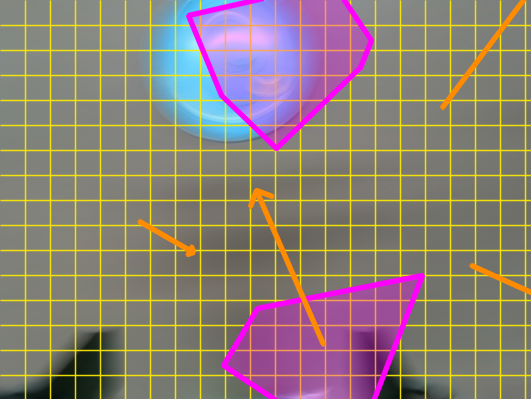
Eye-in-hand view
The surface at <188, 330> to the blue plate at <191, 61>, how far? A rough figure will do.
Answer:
41 cm.
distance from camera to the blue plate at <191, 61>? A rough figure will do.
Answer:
54 cm.
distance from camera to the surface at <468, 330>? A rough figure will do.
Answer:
66 cm.
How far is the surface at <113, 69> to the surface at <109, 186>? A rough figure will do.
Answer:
17 cm.
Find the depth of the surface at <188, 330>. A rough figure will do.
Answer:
67 cm.
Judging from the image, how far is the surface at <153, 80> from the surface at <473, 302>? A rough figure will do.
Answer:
58 cm.
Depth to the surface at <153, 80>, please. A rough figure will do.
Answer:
56 cm.
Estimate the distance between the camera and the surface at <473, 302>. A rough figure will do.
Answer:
65 cm.
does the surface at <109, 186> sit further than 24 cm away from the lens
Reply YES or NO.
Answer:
YES.
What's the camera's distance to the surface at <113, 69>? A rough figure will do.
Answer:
55 cm.
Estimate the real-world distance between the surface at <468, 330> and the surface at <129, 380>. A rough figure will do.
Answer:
56 cm.
